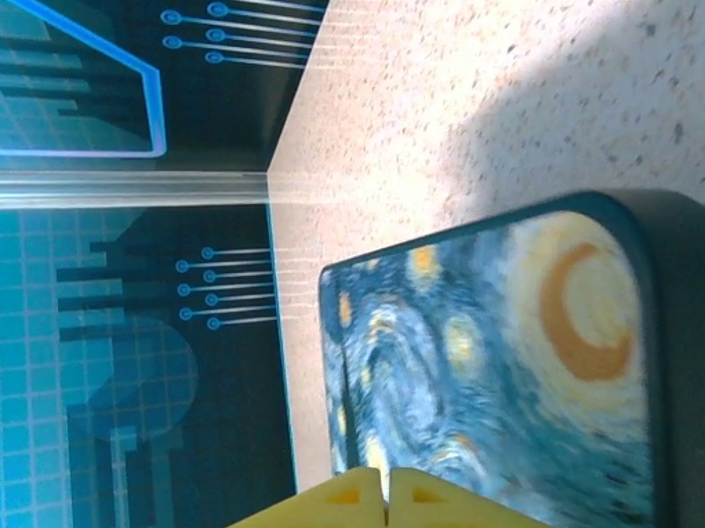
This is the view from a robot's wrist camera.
- Q: distance between the surface at 276,127 and the surface at 269,309? No need to be exact. Use a full sentence.
- Going straight from the surface at 276,127 to the surface at 269,309 covers 11 inches.
- From the camera, how far is the surface at 289,502? No need to be exact. Use a full sentence.
- From where the picture was taken, the surface at 289,502 is about 3 inches away.
- Tell me if the surface at 222,101 is beyond 60 inches from the camera.
- no
